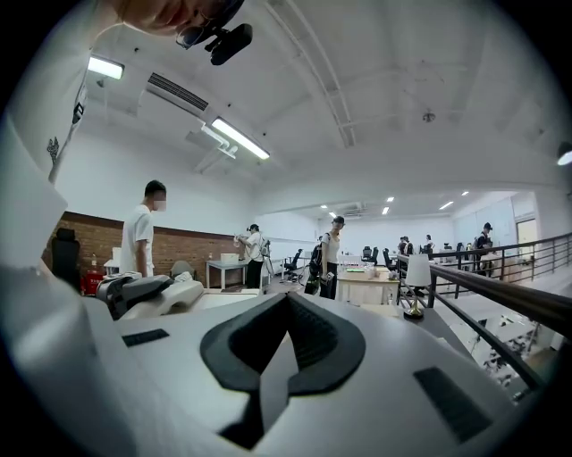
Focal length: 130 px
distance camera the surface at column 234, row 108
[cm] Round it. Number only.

176

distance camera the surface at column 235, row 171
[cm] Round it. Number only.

345

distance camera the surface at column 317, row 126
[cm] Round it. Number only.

221

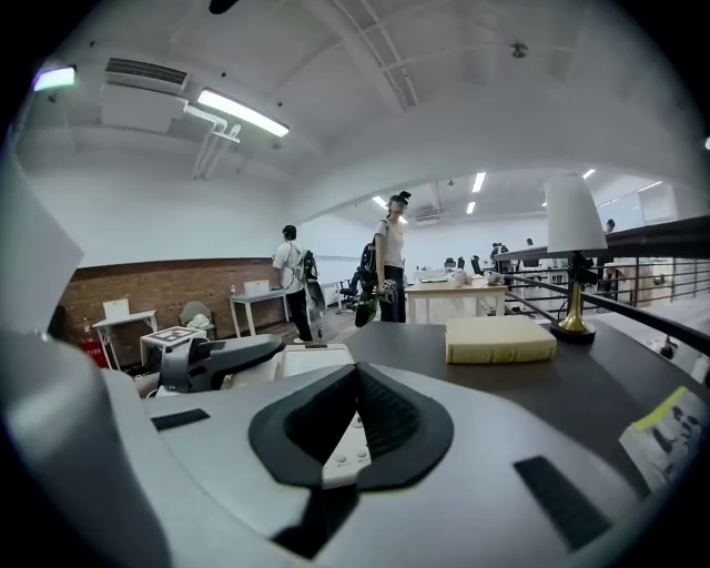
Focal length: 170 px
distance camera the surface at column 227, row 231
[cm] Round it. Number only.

244

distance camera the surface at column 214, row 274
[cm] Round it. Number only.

229

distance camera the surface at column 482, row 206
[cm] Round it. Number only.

466

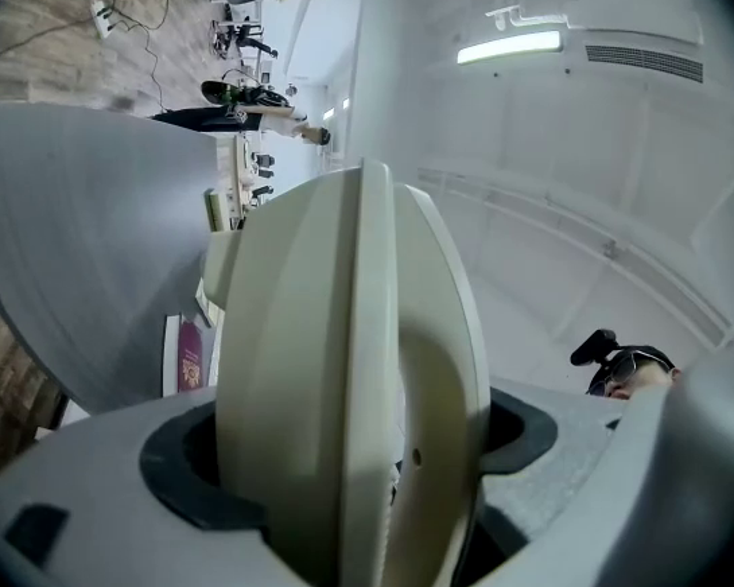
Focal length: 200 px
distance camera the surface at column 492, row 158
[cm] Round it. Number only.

196

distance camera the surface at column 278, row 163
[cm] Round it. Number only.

596

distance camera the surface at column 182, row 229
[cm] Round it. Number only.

52

